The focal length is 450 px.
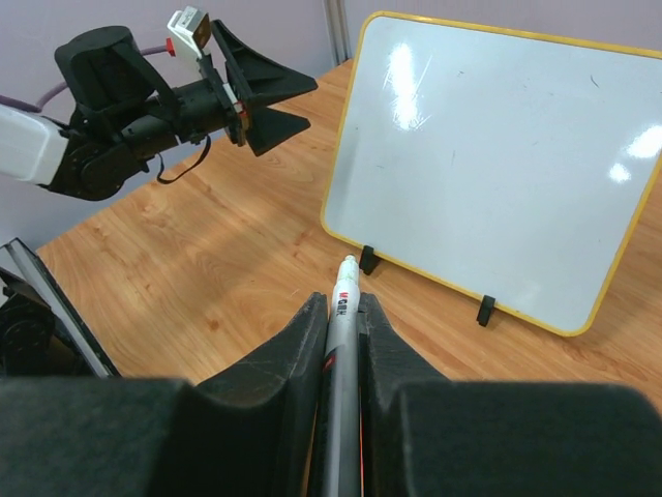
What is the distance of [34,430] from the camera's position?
0.035 m

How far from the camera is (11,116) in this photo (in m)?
0.382

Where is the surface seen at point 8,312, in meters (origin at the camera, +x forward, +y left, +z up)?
(0.445, 0.307, -0.061)

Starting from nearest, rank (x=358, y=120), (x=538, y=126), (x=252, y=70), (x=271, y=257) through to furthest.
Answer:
(x=538, y=126), (x=252, y=70), (x=358, y=120), (x=271, y=257)

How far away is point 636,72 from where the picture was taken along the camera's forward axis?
375 millimetres

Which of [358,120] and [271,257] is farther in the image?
[271,257]

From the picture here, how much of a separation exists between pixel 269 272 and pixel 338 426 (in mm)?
520

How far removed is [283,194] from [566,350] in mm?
454

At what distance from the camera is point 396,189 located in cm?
52.8

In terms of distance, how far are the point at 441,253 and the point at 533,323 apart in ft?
0.412

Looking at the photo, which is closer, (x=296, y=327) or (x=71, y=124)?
(x=296, y=327)

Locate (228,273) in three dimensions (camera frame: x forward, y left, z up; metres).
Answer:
(0.619, 0.139, -0.034)

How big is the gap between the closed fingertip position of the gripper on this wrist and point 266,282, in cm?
45.8

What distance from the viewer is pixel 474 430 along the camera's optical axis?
1.28 inches

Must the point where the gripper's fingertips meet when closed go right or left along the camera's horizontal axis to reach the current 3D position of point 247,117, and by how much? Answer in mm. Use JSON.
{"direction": "left", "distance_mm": 91}

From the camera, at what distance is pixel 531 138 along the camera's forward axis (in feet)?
1.425

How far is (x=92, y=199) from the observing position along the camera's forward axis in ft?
1.491

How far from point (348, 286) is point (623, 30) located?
0.638 m

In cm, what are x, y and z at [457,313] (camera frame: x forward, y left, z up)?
(51.4, -15.0, -7.6)

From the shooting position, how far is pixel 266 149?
56.1 centimetres

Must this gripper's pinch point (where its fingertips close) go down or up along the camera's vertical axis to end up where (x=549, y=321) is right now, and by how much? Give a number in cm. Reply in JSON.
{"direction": "down", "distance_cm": 5.8}

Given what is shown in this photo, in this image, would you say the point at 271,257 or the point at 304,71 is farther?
the point at 304,71

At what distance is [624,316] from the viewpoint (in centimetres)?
47.3

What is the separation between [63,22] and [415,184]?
551 millimetres

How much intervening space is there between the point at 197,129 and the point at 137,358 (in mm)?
283

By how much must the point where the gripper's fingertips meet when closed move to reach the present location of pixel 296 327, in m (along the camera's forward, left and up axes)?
(-0.037, 0.013, -0.001)

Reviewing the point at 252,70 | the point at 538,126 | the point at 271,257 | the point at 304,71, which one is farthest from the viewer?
the point at 304,71
